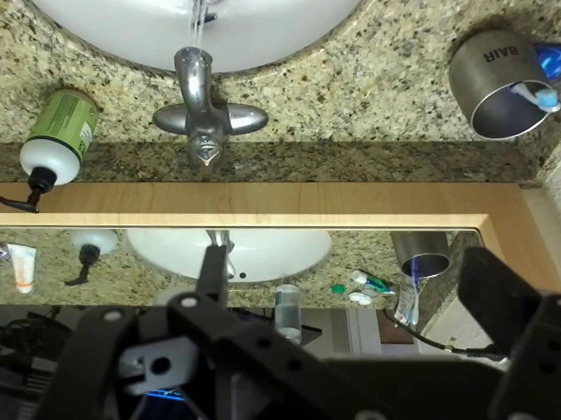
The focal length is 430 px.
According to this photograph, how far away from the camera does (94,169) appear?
0.601m

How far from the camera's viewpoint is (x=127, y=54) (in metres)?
0.535

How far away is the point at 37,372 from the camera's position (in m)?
2.458

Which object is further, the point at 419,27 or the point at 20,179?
the point at 20,179

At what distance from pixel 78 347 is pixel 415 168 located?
56.3 centimetres

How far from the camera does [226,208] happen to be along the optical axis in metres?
0.555

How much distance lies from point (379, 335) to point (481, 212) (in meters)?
1.878

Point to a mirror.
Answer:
[255, 297]

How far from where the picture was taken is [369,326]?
2299 millimetres

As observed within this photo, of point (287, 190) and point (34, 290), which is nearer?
point (287, 190)

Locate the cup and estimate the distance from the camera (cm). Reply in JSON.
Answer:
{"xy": [494, 70], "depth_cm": 44.2}

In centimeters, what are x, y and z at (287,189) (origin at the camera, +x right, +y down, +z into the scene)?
(1.0, -2.8, 57.8)

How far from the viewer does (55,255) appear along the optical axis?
90.8 centimetres

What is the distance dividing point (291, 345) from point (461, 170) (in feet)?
1.861

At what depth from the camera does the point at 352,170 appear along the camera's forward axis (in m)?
0.598

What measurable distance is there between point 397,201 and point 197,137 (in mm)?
269

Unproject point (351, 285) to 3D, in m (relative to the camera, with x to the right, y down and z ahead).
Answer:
(0.161, 0.172, 0.979)

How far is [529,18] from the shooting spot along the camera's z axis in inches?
19.06

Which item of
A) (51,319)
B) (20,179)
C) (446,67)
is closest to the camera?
(446,67)
